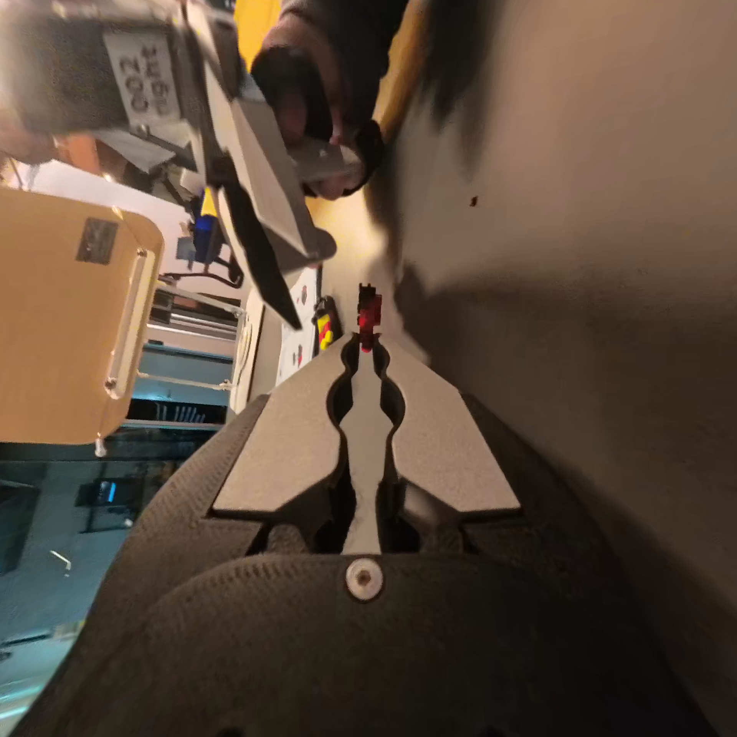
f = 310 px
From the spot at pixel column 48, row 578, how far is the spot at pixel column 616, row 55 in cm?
671.0cm
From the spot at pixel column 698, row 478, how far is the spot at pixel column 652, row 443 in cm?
0.9cm
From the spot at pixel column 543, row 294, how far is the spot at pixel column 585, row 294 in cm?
1.2cm
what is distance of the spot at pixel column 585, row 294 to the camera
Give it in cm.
8.7cm
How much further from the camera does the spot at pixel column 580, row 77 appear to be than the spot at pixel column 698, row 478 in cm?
3.6cm
